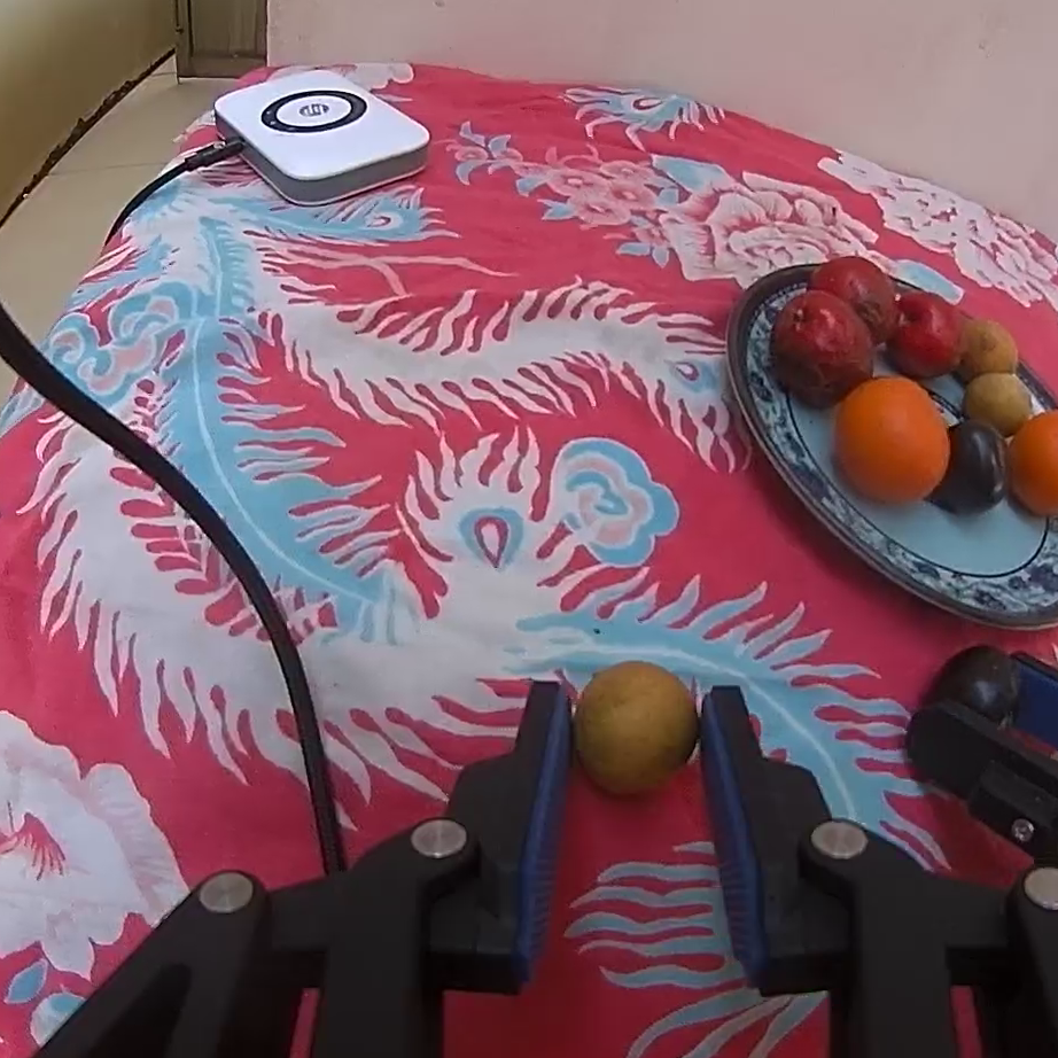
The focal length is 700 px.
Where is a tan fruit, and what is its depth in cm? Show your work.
Position in the image: (635, 715)
Endpoints: (636, 661), (636, 793)
Apparent size = 793 - 661 = 132 px
Actual size ≈ 2.4 cm
Depth = focal length · actual size / apparent size = 700 · 2.4 / 132 = 12.7 cm
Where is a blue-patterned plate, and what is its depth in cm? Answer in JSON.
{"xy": [998, 565], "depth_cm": 18.9}
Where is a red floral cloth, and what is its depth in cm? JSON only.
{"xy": [443, 395], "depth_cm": 17.5}
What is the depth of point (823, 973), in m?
0.066
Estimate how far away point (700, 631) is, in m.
0.156
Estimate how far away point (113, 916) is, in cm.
8.8
